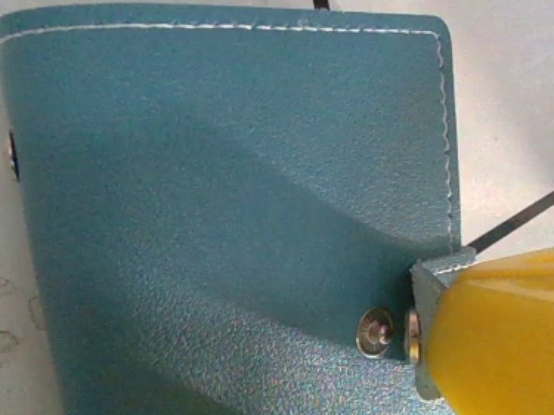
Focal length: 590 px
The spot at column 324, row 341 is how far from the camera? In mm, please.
91 millimeters

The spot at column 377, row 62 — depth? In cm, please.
9.7 centimeters

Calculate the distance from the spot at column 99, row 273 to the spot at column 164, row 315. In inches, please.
0.4 inches

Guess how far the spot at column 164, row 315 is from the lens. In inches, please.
3.0 inches

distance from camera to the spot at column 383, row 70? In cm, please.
9.7 centimeters

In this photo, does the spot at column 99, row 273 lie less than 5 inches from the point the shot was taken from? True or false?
True

